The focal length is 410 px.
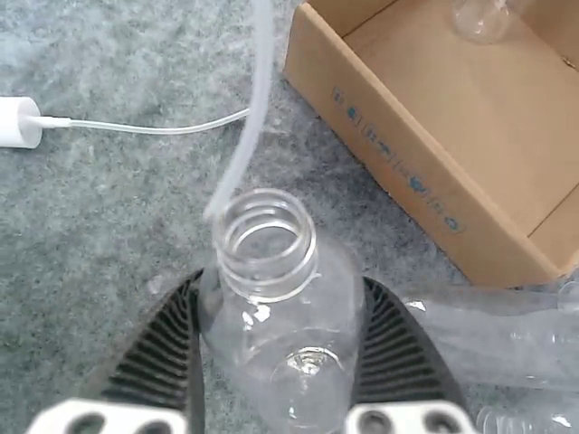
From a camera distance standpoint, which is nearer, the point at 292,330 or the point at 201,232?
the point at 292,330

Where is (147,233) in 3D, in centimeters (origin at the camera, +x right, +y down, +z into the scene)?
(-6.8, 0.9, 20.2)

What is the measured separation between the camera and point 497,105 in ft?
0.783

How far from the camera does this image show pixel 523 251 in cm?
16.1

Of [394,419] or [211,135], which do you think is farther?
[211,135]

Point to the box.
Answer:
[398,162]

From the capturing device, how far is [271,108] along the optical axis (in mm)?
225

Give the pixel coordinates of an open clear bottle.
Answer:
(271, 281)

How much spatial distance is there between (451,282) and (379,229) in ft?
0.146

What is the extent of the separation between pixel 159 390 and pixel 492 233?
141 millimetres

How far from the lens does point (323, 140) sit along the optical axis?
0.728 ft

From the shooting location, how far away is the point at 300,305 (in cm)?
11.0

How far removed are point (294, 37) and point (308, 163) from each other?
6.2cm

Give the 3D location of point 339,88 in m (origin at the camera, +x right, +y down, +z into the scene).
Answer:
(0.025, -0.059, 0.187)

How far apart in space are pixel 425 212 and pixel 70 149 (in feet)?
0.594

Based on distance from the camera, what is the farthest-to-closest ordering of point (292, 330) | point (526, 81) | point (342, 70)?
point (526, 81)
point (342, 70)
point (292, 330)

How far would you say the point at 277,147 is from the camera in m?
0.219

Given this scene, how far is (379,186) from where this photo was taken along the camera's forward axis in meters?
0.218

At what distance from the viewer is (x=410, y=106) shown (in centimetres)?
23.4
